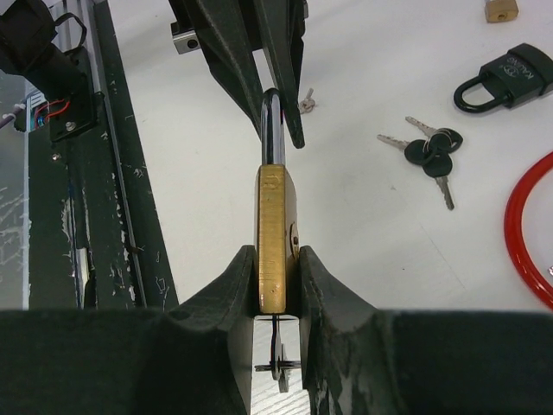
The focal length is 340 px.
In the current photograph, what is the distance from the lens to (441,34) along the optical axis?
1.320 feet

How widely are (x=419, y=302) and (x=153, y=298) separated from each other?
0.843ft

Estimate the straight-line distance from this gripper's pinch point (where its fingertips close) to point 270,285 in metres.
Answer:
0.046

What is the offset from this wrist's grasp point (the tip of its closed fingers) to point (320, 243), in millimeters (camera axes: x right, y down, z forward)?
(39, 12, 172)

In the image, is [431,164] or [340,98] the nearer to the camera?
[431,164]

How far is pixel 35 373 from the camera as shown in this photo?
31 millimetres

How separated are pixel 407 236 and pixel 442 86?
0.603 ft

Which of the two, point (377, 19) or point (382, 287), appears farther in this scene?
point (377, 19)

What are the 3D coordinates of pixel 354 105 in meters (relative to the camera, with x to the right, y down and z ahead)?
(0.086, -0.120, 0.385)

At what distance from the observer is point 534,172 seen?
0.969 feet

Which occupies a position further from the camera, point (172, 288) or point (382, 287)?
point (172, 288)

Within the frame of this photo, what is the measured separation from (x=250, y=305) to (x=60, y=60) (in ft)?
1.805

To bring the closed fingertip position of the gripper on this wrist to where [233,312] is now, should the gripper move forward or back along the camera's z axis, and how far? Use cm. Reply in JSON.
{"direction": "back", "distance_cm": 7.3}

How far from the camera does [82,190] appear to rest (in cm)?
42.5

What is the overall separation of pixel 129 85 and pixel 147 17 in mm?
160

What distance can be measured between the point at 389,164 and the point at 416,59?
0.494 feet

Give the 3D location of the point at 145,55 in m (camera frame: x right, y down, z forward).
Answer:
(-0.211, -0.244, 0.527)

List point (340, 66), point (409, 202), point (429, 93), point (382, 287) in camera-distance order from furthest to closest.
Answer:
1. point (340, 66)
2. point (429, 93)
3. point (409, 202)
4. point (382, 287)

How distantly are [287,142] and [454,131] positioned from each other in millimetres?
173

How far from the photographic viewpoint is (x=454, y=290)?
27.6 centimetres

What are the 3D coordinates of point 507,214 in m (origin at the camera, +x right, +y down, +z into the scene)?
(0.195, 0.003, 0.286)

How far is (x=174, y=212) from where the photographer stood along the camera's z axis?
1.242 feet

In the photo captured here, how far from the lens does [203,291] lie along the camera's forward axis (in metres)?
0.090

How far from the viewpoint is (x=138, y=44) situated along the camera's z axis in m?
0.545

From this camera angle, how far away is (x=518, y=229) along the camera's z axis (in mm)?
277

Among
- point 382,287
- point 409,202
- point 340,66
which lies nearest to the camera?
point 382,287

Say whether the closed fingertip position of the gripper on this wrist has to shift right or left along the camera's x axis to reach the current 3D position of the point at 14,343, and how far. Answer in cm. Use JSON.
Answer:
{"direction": "left", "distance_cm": 2.6}
